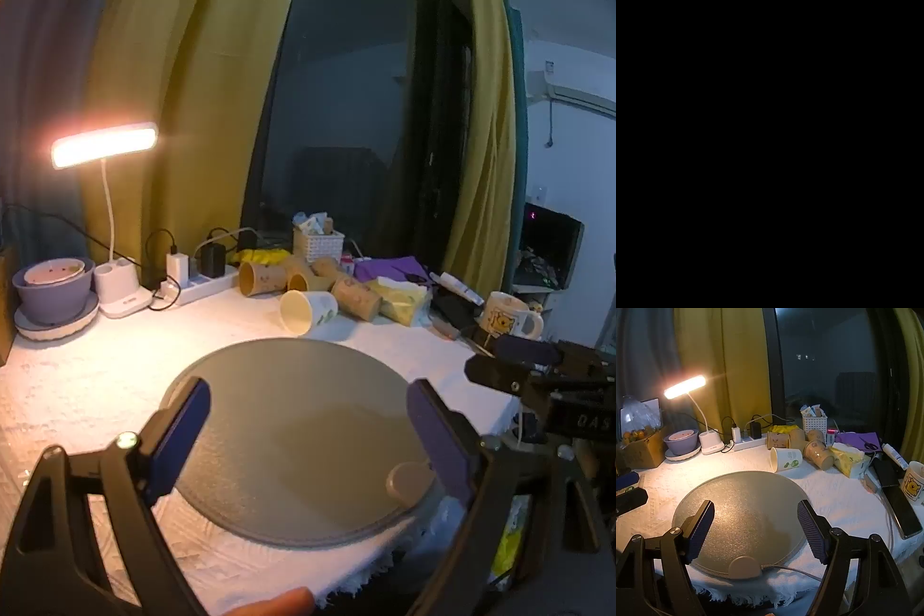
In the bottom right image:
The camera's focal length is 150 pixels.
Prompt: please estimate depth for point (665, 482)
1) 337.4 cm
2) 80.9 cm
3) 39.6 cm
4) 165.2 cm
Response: 3

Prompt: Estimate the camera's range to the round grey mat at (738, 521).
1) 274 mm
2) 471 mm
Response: 1

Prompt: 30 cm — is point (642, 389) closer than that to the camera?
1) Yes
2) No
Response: 2

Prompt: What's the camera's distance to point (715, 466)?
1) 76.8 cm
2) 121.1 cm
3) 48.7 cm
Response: 3

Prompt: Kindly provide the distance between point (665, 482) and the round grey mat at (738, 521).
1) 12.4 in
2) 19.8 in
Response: 1

